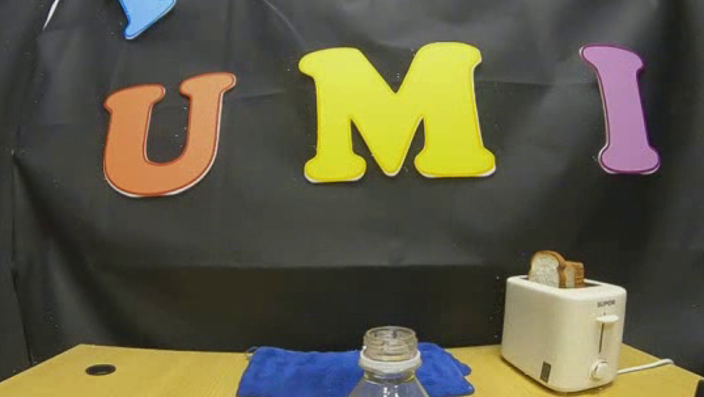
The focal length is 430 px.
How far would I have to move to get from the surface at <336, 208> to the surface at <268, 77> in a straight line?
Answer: 31.2 centimeters
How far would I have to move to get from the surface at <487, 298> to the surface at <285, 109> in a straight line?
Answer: 51.8 centimeters
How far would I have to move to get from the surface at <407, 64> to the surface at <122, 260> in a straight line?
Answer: 66.8 centimeters
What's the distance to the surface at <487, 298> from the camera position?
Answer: 67.8 centimeters
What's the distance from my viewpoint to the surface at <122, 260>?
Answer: 66.9 centimeters
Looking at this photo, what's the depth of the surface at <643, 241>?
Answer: 66.4 centimeters
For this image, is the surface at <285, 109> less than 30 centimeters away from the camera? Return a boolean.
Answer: false
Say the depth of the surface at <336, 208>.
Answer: 69.1 centimeters
